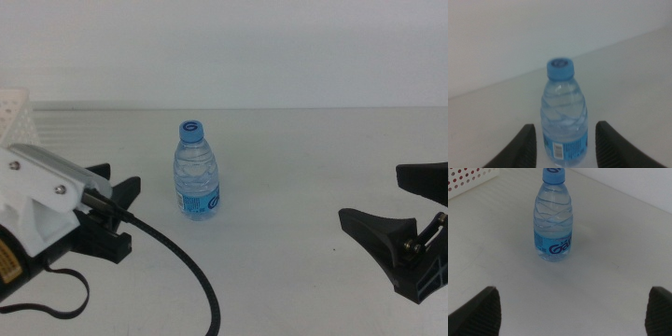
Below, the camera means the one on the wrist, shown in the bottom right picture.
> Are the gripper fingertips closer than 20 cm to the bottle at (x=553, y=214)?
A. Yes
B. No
B
